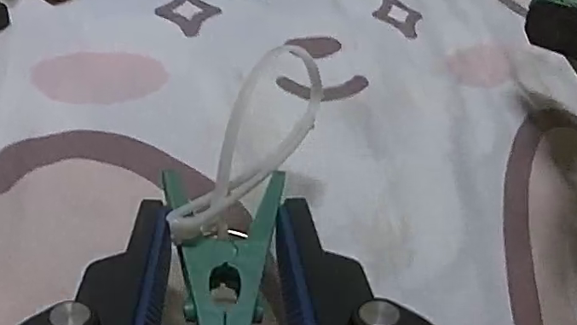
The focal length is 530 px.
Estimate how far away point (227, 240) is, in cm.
11.4
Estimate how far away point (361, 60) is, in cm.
21.1
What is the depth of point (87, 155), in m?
0.162
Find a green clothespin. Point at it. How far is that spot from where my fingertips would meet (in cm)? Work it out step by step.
Where the fingertips would meet: at (218, 221), depth ≈ 13.1 cm
Green clothespin: at (212, 263), depth ≈ 10.9 cm
Forward = object depth − fingertip depth = 10.9 − 13.1 = -2.2 cm
Right of the fingertips ≈ -0.1 cm
Down from the fingertips ≈ 0.4 cm
Total distance = √(forward² + right² + down²) = √((-2.2)² + (-0.1)² + 0.4²) = 2.2 cm
